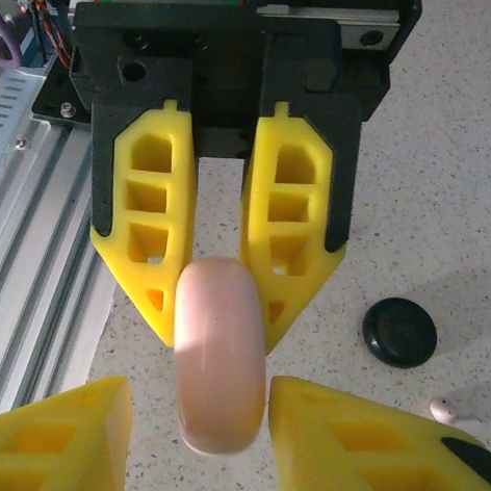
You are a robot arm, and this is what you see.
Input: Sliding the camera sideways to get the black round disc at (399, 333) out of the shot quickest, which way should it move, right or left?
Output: left
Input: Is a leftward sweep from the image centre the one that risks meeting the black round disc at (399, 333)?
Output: no
